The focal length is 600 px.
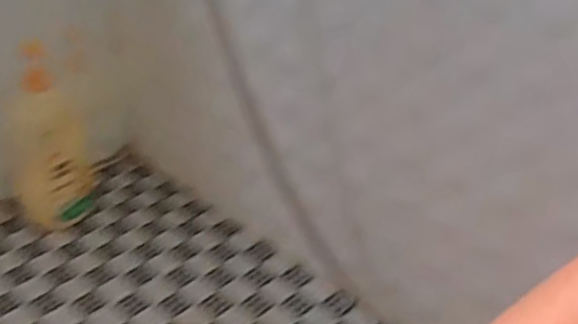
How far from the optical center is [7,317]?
746 millimetres

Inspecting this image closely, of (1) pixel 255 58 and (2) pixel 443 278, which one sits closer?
(2) pixel 443 278

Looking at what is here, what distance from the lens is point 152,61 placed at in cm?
104.5

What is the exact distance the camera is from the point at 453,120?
58.8cm

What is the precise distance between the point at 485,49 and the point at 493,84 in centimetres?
3.4

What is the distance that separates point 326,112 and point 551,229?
0.933 ft

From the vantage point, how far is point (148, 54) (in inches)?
40.84

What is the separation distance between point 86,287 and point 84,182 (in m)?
0.176

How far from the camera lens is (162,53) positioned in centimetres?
102.2

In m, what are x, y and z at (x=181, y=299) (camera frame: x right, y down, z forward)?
(-0.140, 0.179, 0.787)

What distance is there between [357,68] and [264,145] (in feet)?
0.440

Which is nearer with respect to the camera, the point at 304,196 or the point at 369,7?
the point at 369,7

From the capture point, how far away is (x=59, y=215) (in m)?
0.891

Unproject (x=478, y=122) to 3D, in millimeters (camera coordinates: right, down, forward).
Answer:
(183, -38, 569)

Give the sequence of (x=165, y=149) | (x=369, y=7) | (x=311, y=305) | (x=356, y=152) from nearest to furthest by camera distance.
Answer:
1. (x=369, y=7)
2. (x=356, y=152)
3. (x=311, y=305)
4. (x=165, y=149)

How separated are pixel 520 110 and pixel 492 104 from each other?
27 millimetres

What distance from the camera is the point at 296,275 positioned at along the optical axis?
829 mm

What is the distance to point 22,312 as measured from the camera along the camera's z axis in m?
0.753

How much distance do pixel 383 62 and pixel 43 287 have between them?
0.517 m

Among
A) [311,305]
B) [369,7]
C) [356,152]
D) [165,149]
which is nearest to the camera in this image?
[369,7]

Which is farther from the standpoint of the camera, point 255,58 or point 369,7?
point 255,58

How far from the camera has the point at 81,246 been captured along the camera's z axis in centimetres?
87.4

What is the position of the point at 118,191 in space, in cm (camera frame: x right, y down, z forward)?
(-28.1, 4.9, 99.8)
